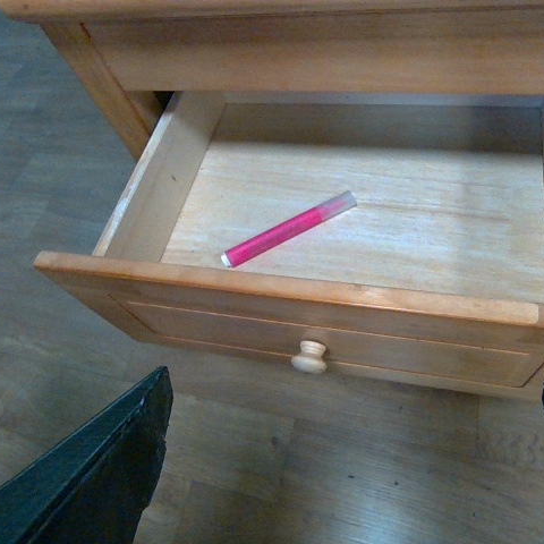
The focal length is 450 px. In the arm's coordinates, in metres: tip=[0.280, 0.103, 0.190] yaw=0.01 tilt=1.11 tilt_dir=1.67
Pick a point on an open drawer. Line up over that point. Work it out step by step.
Open drawer: pixel (346, 305)
Spot straight below the gripper: (394, 535)
Error right in the picture ≈ -0.011 m
Error up in the picture ≈ 0.090 m
Picture right, in the arm's axes = (cos(yaw), sin(yaw)) = (cos(0.01), sin(0.01)) = (1.000, 0.010)
Picture up, in the arm's axes = (-sin(yaw), cos(yaw)) = (-0.010, 1.000)
Move = error right · picture right + error up · picture up = -0.011 · (1.000, 0.010) + 0.090 · (-0.010, 1.000) = (-0.012, 0.090) m
Target = tip + move = (0.280, 0.103) + (-0.012, 0.090) = (0.268, 0.193) m
Distance to move = √((-0.012)² + 0.090²) = 0.091 m
Lined up before moving (within 0.02 m)? 0.091 ≥ 0.02, so no
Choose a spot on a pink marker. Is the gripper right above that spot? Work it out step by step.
Pink marker: pixel (287, 230)
Spot straight below the gripper: (394, 535)
Error right in the picture ≈ -0.069 m
Error up in the picture ≈ 0.218 m
Picture right, in the arm's axes = (cos(yaw), sin(yaw)) = (cos(0.01), sin(0.01)) = (1.000, 0.010)
Picture up, in the arm's axes = (-sin(yaw), cos(yaw)) = (-0.010, 1.000)
Move = error right · picture right + error up · picture up = -0.069 · (1.000, 0.010) + 0.218 · (-0.010, 1.000) = (-0.071, 0.217) m
Target = tip + move = (0.280, 0.103) + (-0.071, 0.217) = (0.209, 0.320) m
Distance to move = √((-0.071)² + 0.217²) = 0.228 m
Lined up (within 0.02 m)? 0.228 ≥ 0.02, so no
